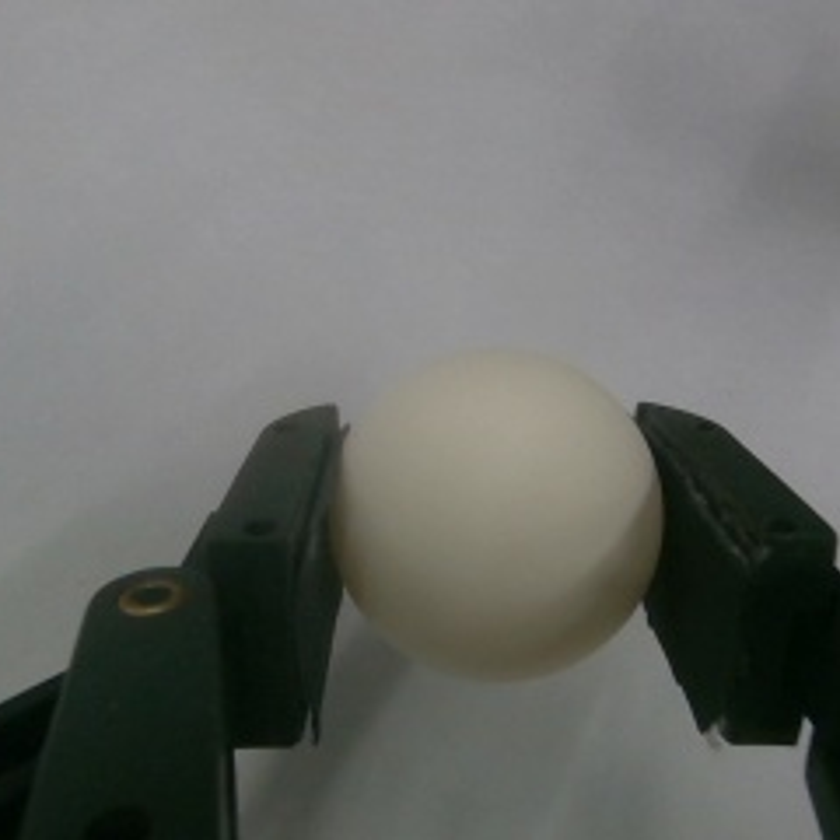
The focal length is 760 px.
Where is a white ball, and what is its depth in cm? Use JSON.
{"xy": [498, 491], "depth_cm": 7.0}
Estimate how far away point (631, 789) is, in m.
0.128
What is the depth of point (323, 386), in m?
0.157
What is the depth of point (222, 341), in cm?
15.8
